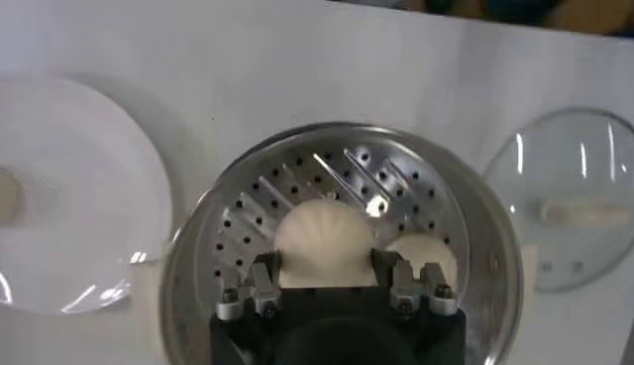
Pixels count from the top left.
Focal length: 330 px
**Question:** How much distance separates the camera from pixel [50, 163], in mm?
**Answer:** 419 millimetres, roughly.

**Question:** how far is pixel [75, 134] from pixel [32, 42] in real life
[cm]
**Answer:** Around 11.7 centimetres.

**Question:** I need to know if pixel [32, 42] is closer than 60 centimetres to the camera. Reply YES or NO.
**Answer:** YES

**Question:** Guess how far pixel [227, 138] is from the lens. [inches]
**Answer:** It's roughly 17.3 inches from the lens.

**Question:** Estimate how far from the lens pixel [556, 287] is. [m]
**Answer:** Maybe 0.540 metres.

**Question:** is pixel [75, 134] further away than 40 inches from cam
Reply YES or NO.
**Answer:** NO

